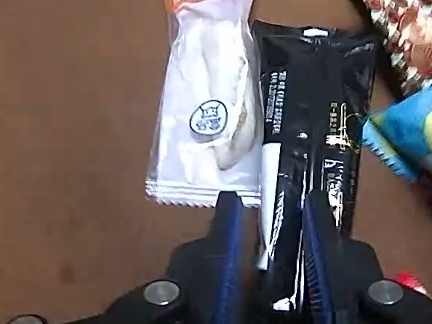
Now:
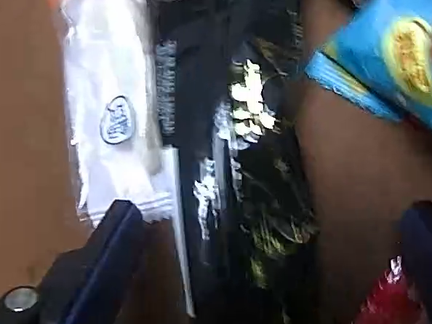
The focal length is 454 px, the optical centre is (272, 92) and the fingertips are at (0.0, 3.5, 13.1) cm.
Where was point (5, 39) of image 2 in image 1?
[109, 22]
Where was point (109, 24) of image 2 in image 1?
[219, 45]
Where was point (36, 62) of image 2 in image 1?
[133, 50]
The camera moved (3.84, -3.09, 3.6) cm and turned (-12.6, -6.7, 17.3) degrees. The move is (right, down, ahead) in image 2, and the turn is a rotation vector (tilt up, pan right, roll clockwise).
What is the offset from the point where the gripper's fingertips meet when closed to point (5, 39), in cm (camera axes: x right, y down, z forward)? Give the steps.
Same point in image 1: (109, 22)
Lens distortion: too large to triangulate
Depth by eye ≈ 14.7 cm
Right of the camera ≈ -10.0 cm
Down from the camera ≈ -2.0 cm
Offset = (right, down, depth) − fingertips = (-10.0, -2.0, 14.7) − (0.0, 3.5, 13.1) = (-10.0, -5.5, 1.6) cm
Would closing now pinch that exact spot? no
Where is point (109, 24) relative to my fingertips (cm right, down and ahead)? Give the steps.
Same point in image 1: (219, 45)
Lens distortion: large, but it mostly cancels out here
Without the rotation = (219, 45) rotated by (12.6, 6.7, -17.3) degrees = (243, -47)
Shift in x = 243 − 109 = 134 px
Pixels from centre = 243 − 272 = -29 px
Depth = (focal length × move right − pixels from centre × move ahead) ÷ shift = (454 × 3.84 − (-29) × 3.6) ÷ 134 = (1743.36 − (-104.4)) ÷ 134 = 1847.76 ÷ 134 = 13.8 cm
Right of the camera ≈ -5.2 cm
Down from the camera ≈ -2.2 cm
Offset = (right, down, depth) − fingertips = (-5.2, -2.2, 13.8) − (0.0, 3.5, 13.1) = (-5.2, -5.7, 0.7) cm
Would closing now pinch that exact spot? no
